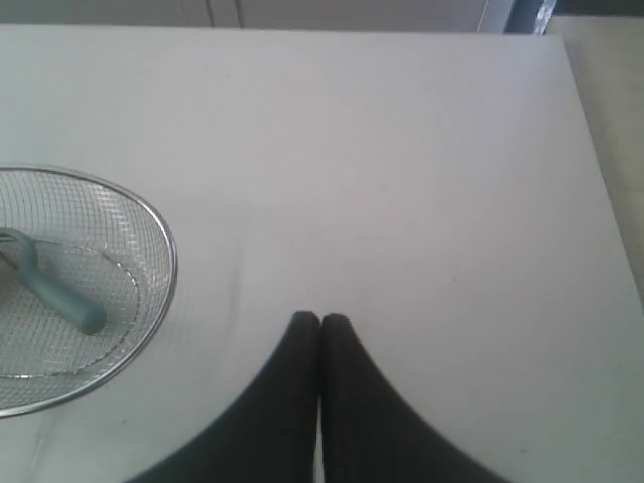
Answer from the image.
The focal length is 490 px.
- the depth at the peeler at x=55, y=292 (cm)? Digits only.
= 44.8
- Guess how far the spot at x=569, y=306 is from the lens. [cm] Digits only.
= 44.3
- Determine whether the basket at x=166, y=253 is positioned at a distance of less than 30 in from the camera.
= Yes
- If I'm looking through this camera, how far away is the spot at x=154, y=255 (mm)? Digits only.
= 475
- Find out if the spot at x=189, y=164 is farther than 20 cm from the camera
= Yes
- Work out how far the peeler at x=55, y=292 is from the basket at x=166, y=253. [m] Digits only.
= 0.107
